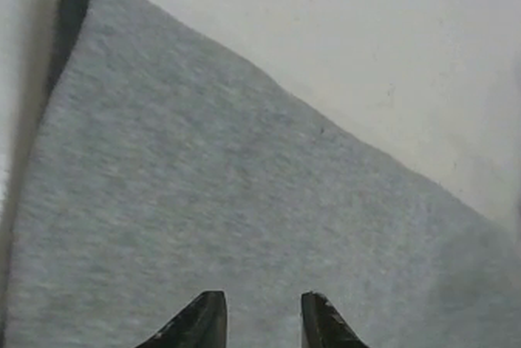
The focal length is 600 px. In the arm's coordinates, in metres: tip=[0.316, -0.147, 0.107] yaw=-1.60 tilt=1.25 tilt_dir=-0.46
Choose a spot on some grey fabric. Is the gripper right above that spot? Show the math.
Grey fabric: pixel (183, 178)
Where the gripper would land: (66, 316)
Offset right in the image ~ 0.044 m
Offset up in the image ~ 0.056 m
Image right, in the arm's axes = (cos(yaw), sin(yaw)) = (cos(-1.60), sin(-1.60)) = (-0.029, -1.000)
Image up, in the arm's axes = (-sin(yaw), cos(yaw)) = (1.000, -0.029)
Move = offset right * image right + offset up * image up = 0.044 * (-0.029, -1.000) + 0.056 * (1.000, -0.029) = (0.055, -0.046) m
Goal = tip + move = (0.316, -0.147) + (0.055, -0.046) = (0.371, -0.193) m
Distance to move = sqrt(0.055**2 + (-0.046)**2) = 0.072 m
Lined up (within 0.02 m)? 0.072 >= 0.02, so no
